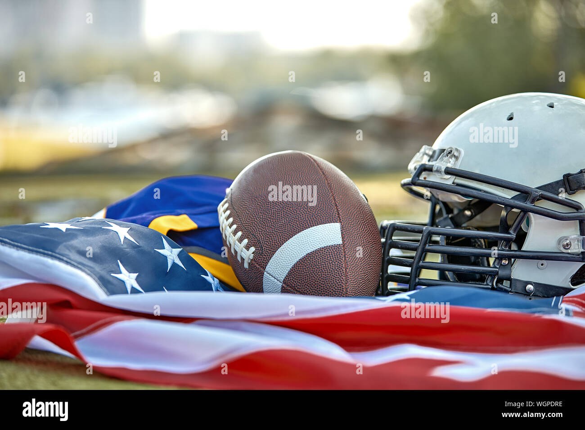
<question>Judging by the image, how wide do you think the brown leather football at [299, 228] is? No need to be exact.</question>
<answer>18 cm</answer>
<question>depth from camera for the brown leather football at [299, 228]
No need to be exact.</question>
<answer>103 cm</answer>
